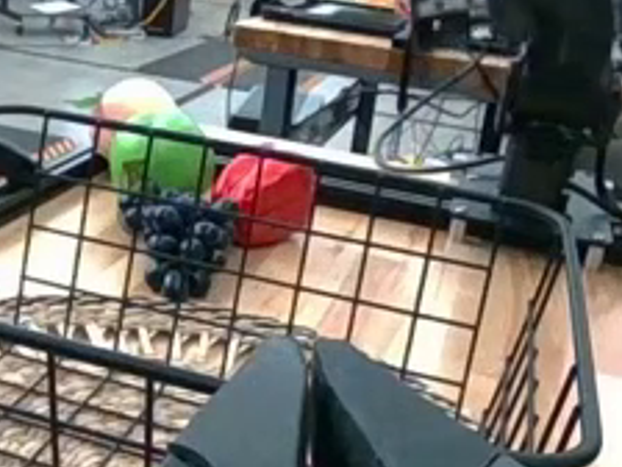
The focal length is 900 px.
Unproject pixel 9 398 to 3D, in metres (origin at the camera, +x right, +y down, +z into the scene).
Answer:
(-0.151, 0.082, 0.438)

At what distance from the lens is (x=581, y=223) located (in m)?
0.749

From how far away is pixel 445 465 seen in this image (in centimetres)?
7.4

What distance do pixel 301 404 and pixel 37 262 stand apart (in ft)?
1.788

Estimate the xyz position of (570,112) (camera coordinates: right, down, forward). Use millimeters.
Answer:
(200, -94, 716)

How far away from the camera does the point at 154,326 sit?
0.533 metres

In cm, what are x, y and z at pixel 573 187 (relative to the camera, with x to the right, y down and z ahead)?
(21.4, -3.8, 76.0)

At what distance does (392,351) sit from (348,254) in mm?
152

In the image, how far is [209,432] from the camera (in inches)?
3.07

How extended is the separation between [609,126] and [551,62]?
0.359 ft

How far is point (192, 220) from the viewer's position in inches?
22.54

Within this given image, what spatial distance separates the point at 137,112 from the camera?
74.2cm

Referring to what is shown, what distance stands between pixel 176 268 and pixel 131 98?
0.766ft

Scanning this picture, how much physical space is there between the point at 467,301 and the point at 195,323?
201mm

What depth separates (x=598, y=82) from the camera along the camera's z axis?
0.694 metres

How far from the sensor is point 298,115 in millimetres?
2208

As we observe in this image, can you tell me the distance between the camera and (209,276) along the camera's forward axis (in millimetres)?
603
